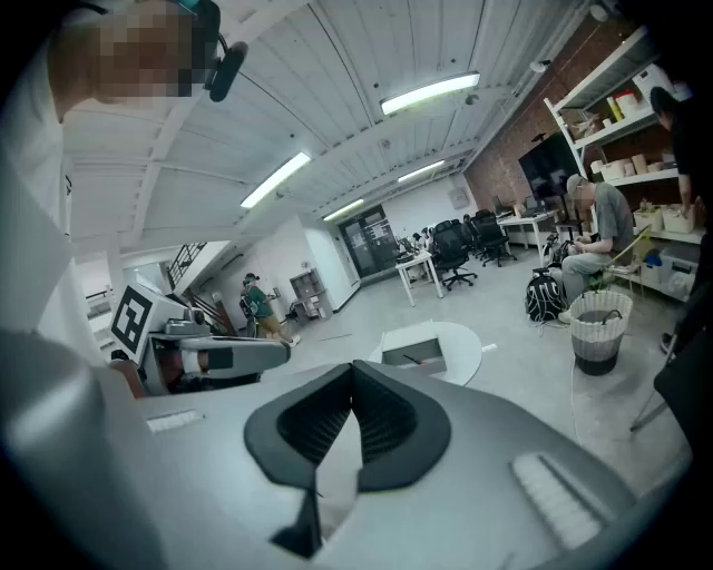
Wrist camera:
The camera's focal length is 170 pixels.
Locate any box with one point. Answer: <412, 355>
